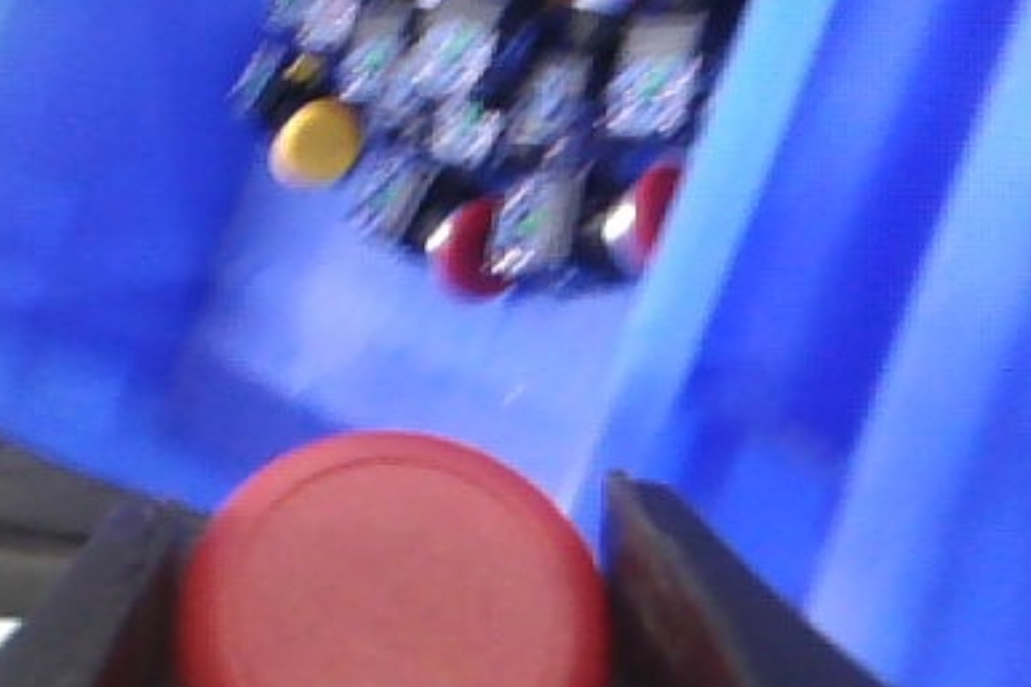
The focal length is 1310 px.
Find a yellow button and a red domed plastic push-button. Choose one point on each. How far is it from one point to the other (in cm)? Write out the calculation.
Yellow button: pixel (313, 151), depth: about 57.3 cm
Red domed plastic push-button: pixel (391, 640), depth: about 10.1 cm
Offset across the image: about 7.2 cm
Depth offset = 57.3 - 10.1 = 47.2 cm
Distance = sqrt(offset across the image^2 + depth offset^2) = sqrt(7.2^2 + 47.2^2) = 47.7 cm
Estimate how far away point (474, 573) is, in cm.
10.4
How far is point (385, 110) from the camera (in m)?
0.53
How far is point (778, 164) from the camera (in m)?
0.23
